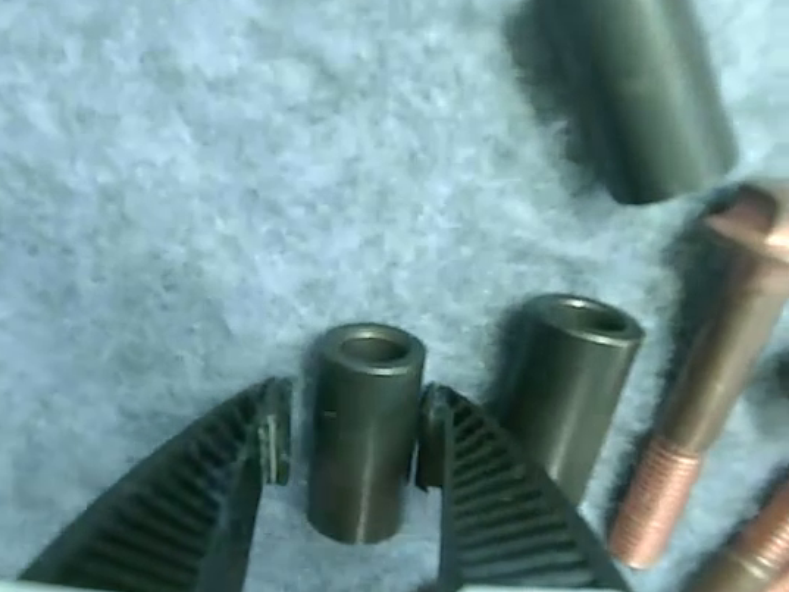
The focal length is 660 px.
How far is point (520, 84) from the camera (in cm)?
9.8
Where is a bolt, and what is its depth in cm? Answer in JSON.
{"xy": [711, 348], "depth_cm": 10.5}
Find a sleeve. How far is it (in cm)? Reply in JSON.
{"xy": [365, 453], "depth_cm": 10.7}
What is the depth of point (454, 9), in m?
0.094
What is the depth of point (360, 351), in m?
0.111
